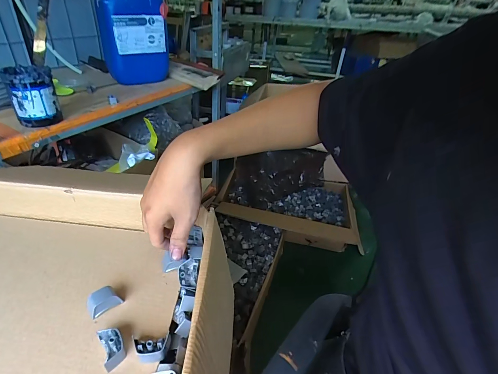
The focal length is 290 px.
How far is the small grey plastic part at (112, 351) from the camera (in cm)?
30.4
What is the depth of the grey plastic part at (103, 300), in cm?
34.4
